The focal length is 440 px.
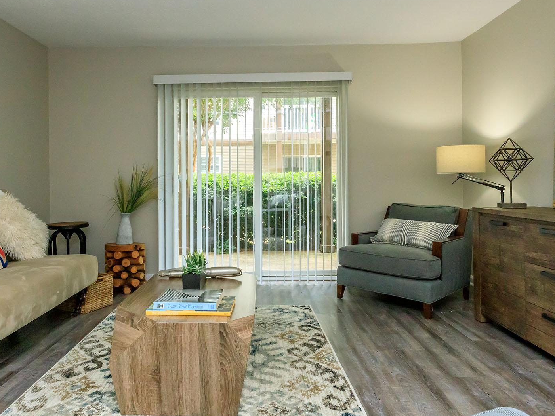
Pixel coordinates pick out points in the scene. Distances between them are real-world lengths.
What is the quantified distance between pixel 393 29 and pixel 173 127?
2.46 meters

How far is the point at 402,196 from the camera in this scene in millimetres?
4772

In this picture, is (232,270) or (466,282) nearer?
(232,270)

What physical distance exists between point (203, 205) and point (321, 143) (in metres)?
1.45

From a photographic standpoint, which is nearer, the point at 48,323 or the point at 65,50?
the point at 48,323

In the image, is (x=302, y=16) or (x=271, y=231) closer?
(x=302, y=16)

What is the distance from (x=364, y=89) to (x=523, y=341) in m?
2.92

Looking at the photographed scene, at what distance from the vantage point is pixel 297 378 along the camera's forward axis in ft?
7.67

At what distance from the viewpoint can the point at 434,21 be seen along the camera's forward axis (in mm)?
4060

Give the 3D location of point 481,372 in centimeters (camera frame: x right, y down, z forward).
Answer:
(110, 88, 238)

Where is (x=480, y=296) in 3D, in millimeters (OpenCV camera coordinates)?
(1489, 644, 3222)

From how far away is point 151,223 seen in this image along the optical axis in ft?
15.8

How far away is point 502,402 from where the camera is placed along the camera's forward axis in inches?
80.5

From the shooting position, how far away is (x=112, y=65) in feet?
15.6

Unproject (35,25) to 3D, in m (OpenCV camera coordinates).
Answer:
(-2.24, -1.70, 4.06)

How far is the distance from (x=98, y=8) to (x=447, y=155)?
329 centimetres

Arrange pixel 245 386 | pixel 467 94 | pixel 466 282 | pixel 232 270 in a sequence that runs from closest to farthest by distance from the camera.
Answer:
1. pixel 245 386
2. pixel 232 270
3. pixel 466 282
4. pixel 467 94

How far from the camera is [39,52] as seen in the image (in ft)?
15.0

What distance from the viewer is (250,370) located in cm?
244

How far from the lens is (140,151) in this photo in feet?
15.7

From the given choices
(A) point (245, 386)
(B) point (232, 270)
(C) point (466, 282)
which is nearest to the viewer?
(A) point (245, 386)

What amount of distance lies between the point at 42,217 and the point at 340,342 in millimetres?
3450

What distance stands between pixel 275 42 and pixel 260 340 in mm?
3116
